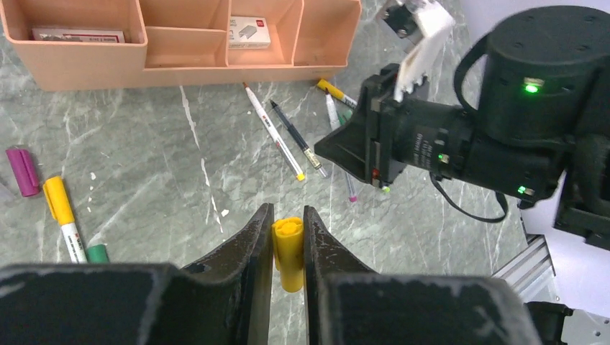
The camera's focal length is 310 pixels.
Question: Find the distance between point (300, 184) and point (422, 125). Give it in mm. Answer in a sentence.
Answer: A string stretched from point (300, 184) to point (422, 125) would measure 186 millimetres.

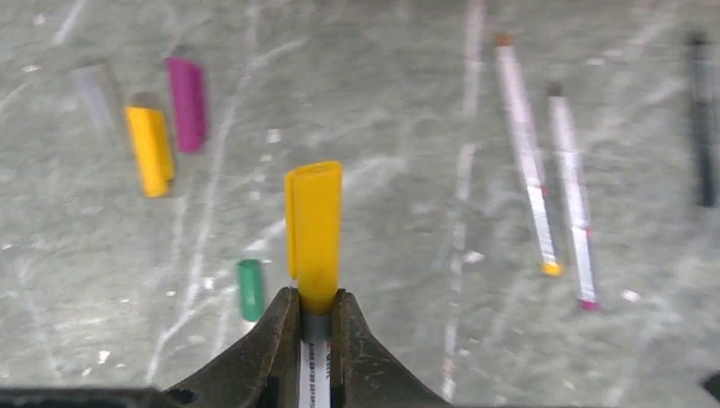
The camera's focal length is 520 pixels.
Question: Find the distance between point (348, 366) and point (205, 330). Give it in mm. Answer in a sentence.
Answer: A string stretched from point (348, 366) to point (205, 330) would measure 205 millimetres.

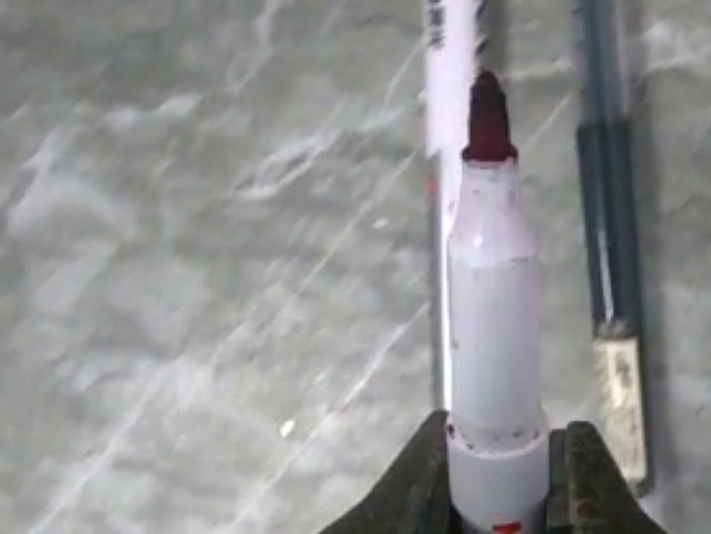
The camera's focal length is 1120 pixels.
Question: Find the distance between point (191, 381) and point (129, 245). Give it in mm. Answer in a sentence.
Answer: A string stretched from point (191, 381) to point (129, 245) would measure 28 millimetres.

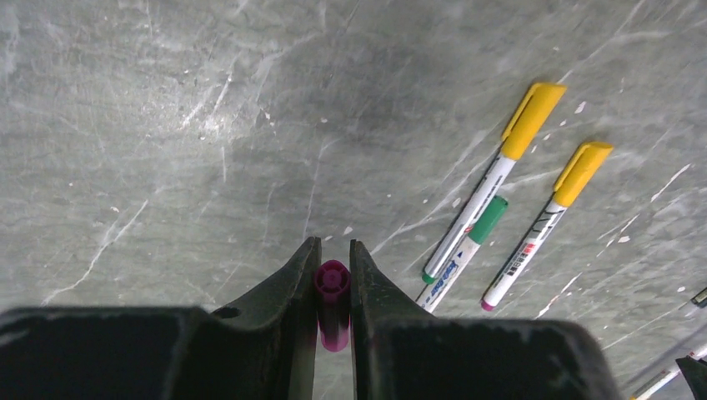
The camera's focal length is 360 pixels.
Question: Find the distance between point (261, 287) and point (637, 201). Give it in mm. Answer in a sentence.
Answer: A string stretched from point (261, 287) to point (637, 201) would measure 262 millimetres.

